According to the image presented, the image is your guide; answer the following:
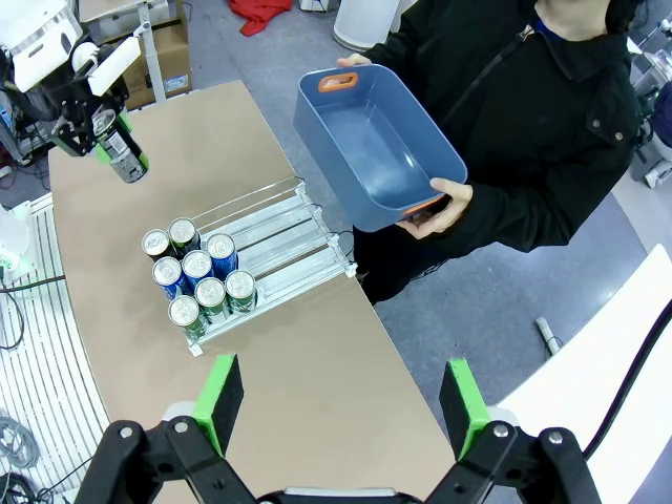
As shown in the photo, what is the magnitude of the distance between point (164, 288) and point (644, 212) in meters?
3.621

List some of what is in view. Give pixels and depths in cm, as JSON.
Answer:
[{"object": "dispenser", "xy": [285, 237], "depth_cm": 81.8}, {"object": "bin", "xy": [378, 148], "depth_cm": 67.9}]

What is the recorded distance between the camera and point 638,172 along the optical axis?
2.573m

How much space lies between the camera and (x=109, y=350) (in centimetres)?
65.8

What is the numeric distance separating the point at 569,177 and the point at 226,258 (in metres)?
0.623

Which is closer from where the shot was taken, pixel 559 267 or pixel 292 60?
pixel 559 267

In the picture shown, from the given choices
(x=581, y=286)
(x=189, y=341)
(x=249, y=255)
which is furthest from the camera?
(x=581, y=286)

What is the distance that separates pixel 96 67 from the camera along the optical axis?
31.2cm

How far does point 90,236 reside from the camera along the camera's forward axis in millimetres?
735

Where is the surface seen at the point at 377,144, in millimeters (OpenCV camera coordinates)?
(81, -222, 682)

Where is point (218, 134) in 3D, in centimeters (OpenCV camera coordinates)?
(-29.5, -32.7, 89.6)

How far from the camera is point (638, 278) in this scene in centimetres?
101.1

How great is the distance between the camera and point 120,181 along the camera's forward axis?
80.1cm

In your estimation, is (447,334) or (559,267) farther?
(559,267)

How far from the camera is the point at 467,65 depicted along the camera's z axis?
0.577 meters

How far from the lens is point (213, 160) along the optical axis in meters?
0.865

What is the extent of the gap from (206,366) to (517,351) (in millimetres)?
1691

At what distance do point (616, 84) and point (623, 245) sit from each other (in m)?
2.594
